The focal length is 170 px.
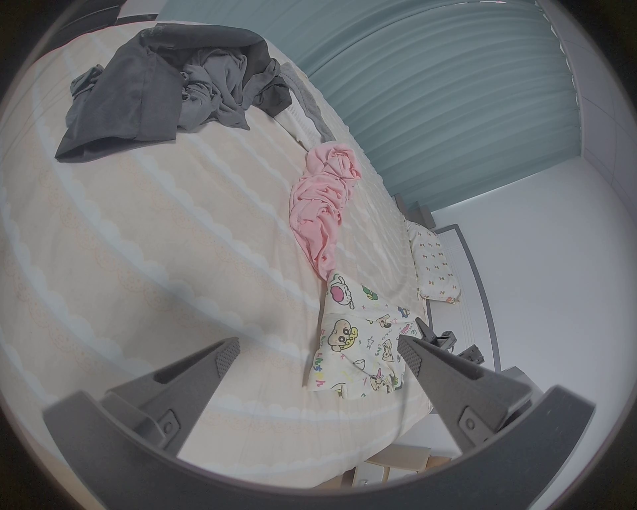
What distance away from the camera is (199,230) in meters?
0.158

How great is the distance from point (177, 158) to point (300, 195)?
0.656 feet

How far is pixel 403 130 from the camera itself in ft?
3.483

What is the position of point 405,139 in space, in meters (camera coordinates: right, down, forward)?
(0.699, -0.916, 1.110)

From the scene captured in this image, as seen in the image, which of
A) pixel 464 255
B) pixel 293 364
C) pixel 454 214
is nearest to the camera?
pixel 293 364

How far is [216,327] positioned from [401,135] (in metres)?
1.571

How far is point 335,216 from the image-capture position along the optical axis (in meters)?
0.330

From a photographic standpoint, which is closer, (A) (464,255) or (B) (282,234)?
(B) (282,234)

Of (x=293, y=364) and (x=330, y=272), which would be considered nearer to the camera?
(x=293, y=364)

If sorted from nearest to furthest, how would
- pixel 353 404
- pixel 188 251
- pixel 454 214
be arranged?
pixel 188 251, pixel 353 404, pixel 454 214

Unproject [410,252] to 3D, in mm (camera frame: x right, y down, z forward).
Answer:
(633, -20, 1090)

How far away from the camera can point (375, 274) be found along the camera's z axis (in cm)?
47.3

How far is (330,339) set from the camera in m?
0.214

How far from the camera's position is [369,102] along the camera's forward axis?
947mm

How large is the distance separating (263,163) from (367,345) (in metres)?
0.336

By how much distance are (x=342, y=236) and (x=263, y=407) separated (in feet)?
1.129

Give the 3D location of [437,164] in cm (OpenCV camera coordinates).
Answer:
(104.3, -78.8, 120.2)

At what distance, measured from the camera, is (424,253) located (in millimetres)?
1120

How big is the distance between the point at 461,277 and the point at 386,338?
1.221 metres

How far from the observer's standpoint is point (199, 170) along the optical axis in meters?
0.170

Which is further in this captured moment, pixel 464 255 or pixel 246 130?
pixel 464 255

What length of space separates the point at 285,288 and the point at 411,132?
1506 millimetres

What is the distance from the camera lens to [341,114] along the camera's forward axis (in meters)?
1.047
